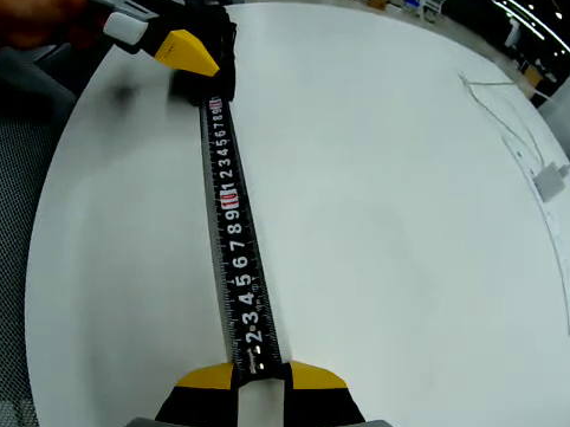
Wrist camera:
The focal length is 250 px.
Operator: How much distance separates the camera from the blade at <233, 233>, in mm? Roughly is fine. Reply in plain English.
Robot: The blade at <233, 233> sits 130 millimetres from the camera.
Operator: How much distance separates the camera from point <273, 364>, in mm? Roughly is fine. Reply in plain English.
Robot: Point <273, 364> sits 100 millimetres from the camera.
Operator: How much distance separates the camera from the case at <225, 70>, in mm? Roughly is fine. Reply in plain English.
Robot: The case at <225, 70> sits 185 millimetres from the camera.
Operator: How much distance separates the camera from point <382, 211>, in mm? Roughly is fine. Reply in plain English.
Robot: Point <382, 211> sits 167 millimetres from the camera.
Operator: How much distance separates the camera from point <109, 310>, in mm? Roughly is fine. Reply in plain English.
Robot: Point <109, 310> sits 119 millimetres from the camera.
Operator: How much distance separates the camera from point <356, 232>, in mm? Roughly is fine. Reply in plain English.
Robot: Point <356, 232> sits 157 millimetres from the camera.
Operator: Camera-to-point <305, 362> range, in mm? Roughly is fine. Reply in plain English.
Robot: In camera coordinates, point <305, 362> has a depth of 118 millimetres.
Operator: Point <297, 231> — depth, in mm? Roughly is fine. Reply in plain English.
Robot: Point <297, 231> sits 153 millimetres from the camera.
